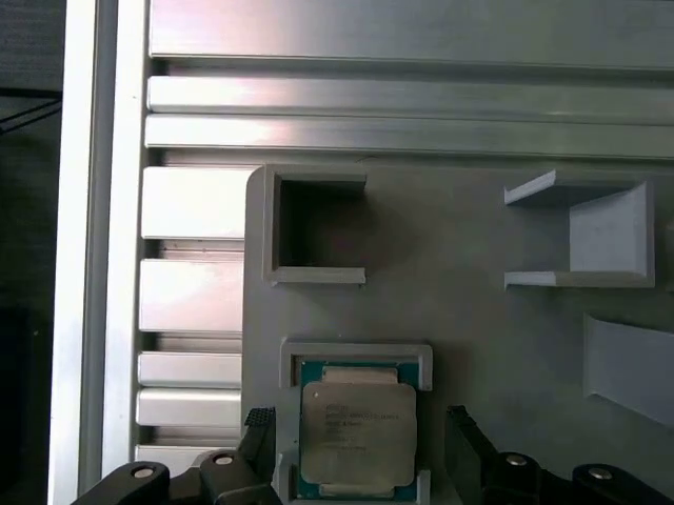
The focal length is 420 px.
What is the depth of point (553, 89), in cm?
18.2
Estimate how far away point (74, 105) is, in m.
0.18
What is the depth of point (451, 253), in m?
0.17
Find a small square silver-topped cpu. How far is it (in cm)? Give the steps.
Location: (359, 425)
Opposite edges: (301, 432), (416, 434)
Apparent size = sqrt((416 - 301)^2 + (434 - 432)^2) = 115 px
Physical size: about 4.3 cm
Distance from the camera = focal length * physical size / apparent size = 420 * 4.3 / 115 = 15.7 cm
